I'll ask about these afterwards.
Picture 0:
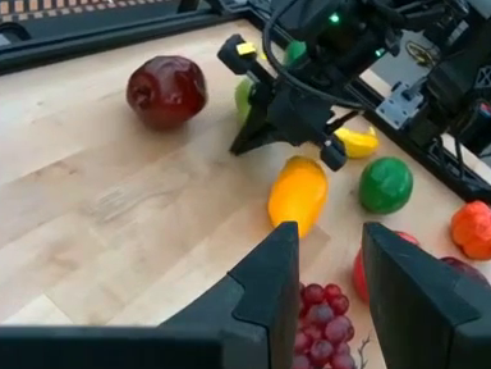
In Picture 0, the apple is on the left.
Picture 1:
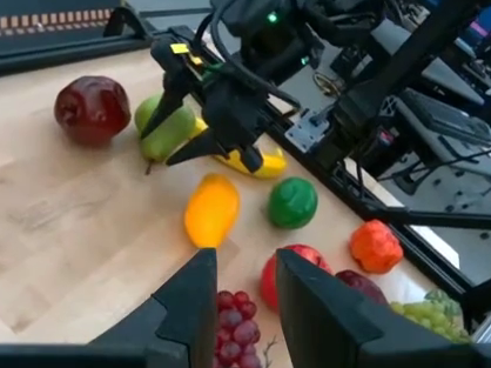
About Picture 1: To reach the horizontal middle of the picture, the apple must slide right.
